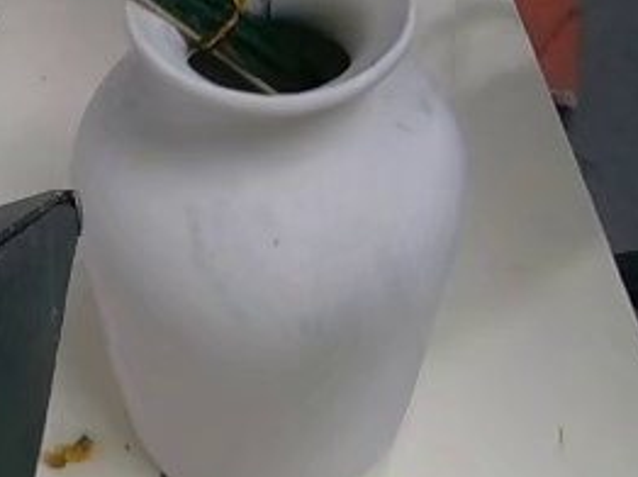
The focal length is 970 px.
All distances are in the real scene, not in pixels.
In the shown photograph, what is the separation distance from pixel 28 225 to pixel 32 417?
1.8 centimetres

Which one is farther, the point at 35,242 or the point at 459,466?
the point at 459,466

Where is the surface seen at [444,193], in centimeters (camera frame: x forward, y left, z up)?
(17.4, -2.2, 0.8)

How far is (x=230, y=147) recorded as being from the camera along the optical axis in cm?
15.1

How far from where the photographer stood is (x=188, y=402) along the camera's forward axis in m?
0.194

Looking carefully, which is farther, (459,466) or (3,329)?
(459,466)

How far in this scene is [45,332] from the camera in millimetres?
92

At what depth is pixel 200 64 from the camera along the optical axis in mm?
162

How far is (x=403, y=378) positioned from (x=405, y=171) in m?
0.061

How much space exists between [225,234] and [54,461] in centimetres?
11.8

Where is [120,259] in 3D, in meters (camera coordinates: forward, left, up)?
(0.167, 0.034, -0.003)

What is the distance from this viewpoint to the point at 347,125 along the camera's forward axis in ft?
0.512

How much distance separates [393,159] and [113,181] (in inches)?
1.88

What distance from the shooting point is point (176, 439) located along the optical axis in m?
0.213

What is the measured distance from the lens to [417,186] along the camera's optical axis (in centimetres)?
16.8

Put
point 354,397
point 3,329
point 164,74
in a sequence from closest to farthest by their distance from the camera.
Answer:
point 3,329
point 164,74
point 354,397

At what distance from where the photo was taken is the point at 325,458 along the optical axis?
215 mm

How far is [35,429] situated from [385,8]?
0.309ft

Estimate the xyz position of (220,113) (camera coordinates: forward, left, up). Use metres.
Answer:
(0.148, 0.015, 0.020)

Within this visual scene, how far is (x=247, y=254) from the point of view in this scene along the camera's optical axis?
158mm

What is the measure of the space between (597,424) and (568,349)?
0.072 feet

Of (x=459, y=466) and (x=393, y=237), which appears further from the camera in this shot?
(x=459, y=466)

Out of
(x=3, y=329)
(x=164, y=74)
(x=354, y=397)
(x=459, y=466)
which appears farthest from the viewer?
(x=459, y=466)
